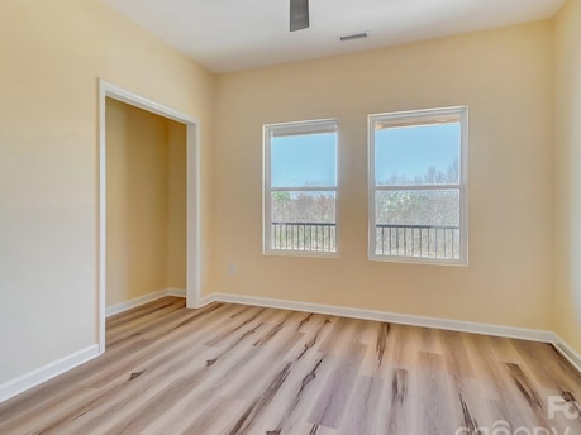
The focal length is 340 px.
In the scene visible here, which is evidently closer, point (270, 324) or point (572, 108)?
point (572, 108)

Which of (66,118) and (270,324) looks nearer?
(66,118)

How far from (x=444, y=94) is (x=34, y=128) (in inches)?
137

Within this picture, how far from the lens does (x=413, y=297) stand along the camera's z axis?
351 centimetres

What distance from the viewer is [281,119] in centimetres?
393

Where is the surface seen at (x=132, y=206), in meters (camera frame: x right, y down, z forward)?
(-1.94, -0.14, 4.02)

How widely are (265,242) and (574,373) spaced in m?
2.90

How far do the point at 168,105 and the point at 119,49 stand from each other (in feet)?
2.31

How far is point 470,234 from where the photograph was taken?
10.9 ft

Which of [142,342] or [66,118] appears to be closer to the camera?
[66,118]

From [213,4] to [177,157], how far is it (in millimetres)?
2234

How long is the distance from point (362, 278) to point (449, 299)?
2.74 ft

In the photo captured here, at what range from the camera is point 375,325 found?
3486 millimetres

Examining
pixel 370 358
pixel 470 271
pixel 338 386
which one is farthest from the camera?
pixel 470 271

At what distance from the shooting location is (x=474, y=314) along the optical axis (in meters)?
3.34

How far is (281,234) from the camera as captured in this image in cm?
408

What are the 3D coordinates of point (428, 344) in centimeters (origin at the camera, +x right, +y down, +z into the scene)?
(118, 109, 305)

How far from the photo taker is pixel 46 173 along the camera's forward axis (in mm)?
2223

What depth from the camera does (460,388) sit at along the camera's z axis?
2.33 meters

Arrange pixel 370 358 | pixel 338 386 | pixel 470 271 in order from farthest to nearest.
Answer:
pixel 470 271
pixel 370 358
pixel 338 386

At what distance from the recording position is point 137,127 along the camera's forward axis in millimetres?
4041

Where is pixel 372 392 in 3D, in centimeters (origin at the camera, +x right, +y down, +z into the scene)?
(52, 112, 226)

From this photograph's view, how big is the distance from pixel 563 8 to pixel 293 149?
2.67 m
